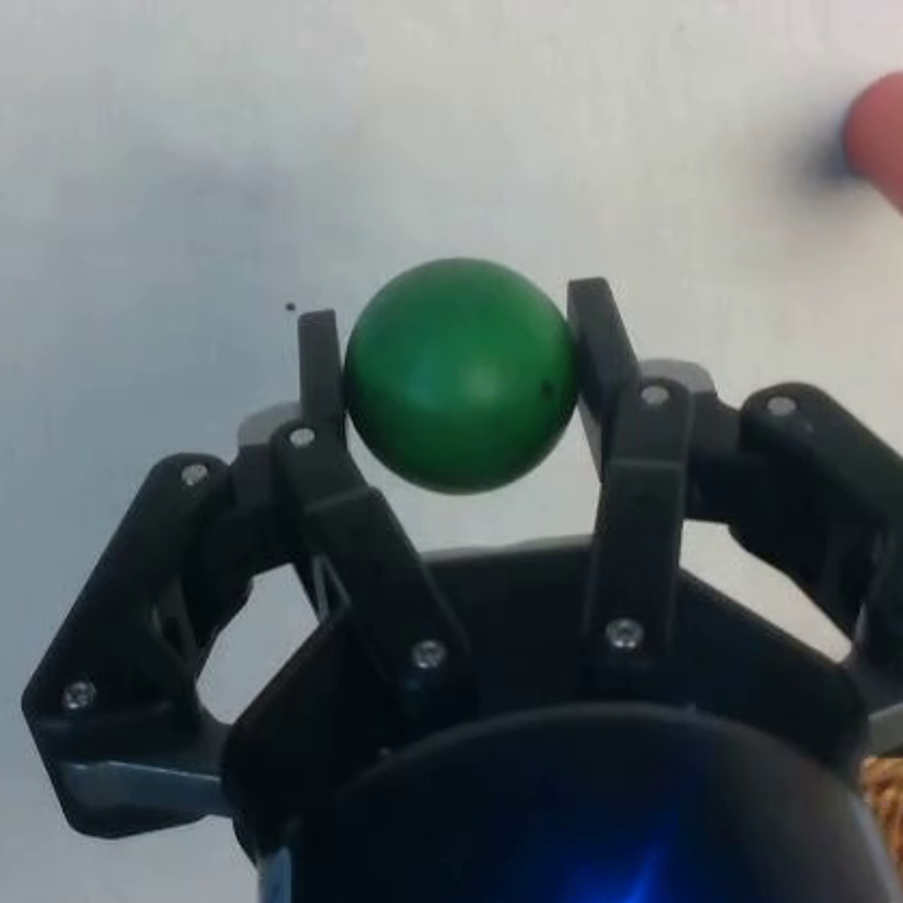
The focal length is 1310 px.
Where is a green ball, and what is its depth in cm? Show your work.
Pixel: (460, 376)
Edges: (461, 259), (461, 492)
Apparent size = 492 - 259 = 233 px
Actual size: about 3.6 cm
Distance from the camera = focal length * actual size / apparent size = 1310 * 3.6 / 233 = 20.2 cm
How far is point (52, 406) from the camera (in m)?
0.399
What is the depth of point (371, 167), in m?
0.351
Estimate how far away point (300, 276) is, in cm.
37.0
